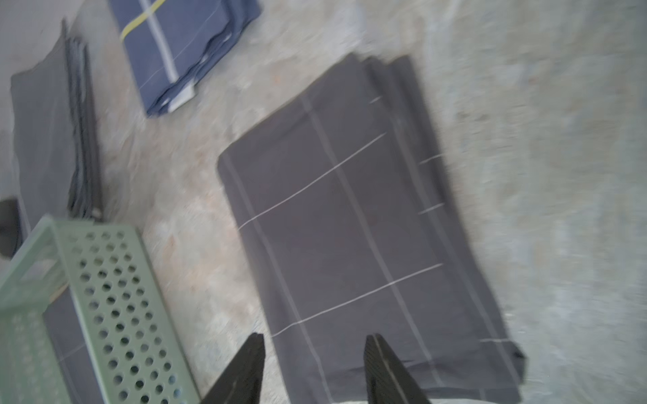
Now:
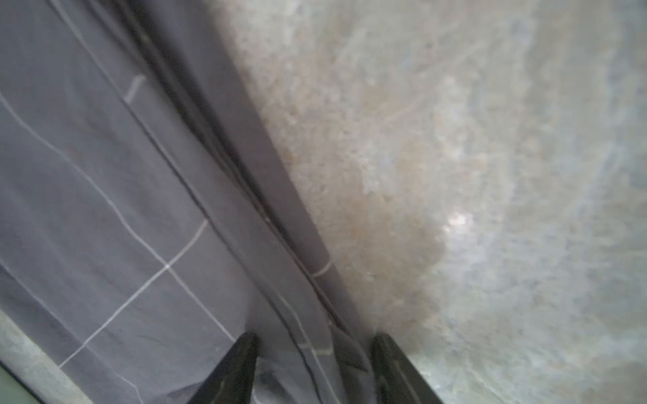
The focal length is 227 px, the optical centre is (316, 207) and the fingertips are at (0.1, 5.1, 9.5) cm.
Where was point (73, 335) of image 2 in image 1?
[294, 315]
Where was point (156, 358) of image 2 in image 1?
[352, 341]
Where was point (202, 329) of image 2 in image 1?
[399, 327]
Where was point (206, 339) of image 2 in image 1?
[398, 334]
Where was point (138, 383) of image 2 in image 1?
[326, 358]
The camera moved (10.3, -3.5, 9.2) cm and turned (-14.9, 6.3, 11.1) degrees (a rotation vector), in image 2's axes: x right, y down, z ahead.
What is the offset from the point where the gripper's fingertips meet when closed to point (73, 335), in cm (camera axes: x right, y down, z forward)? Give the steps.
Same point in image 1: (294, 315)
Lens distortion: small
Corrected for the turn = (294, 315) rotated by (14.9, -6.3, -11.1) degrees = (286, 255)
Disparity in x = 286 - 73 = 213 px
Pixels from centre = 286 - 316 = -30 px
Depth = (focal length * move right - pixels from centre * move ahead) / disparity = (227 * 10.3 - (-30) * 9.2) / 213 = (2338.1 - (-276)) / 213 = 2614.1 / 213 = 12.3 cm
Right of the camera ~ -13.3 cm
Down from the camera ~ 6.5 cm
Offset = (right, down, depth) - fingertips = (-13.3, 6.5, 12.3) - (0.1, 5.1, 9.5) = (-13.4, 1.4, 2.8) cm
Between the fingers? no
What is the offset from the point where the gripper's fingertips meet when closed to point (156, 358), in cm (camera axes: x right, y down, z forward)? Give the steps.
Same point in image 1: (352, 341)
Lens distortion: small
Corrected for the turn = (352, 341) rotated by (14.9, -6.3, -11.1) degrees = (341, 264)
Disparity in x = 341 - 156 = 185 px
Pixels from centre = 341 - 316 = 25 px
Depth = (focal length * move right - pixels from centre * move ahead) / disparity = (227 * 10.3 - 25 * 9.2) / 185 = (2338.1 - 230) / 185 = 2108.1 / 185 = 11.4 cm
Right of the camera ~ -8.1 cm
Down from the camera ~ 7.1 cm
Offset = (right, down, depth) - fingertips = (-8.1, 7.1, 11.4) - (0.1, 5.1, 9.5) = (-8.2, 2.0, 1.9) cm
Between the fingers? no
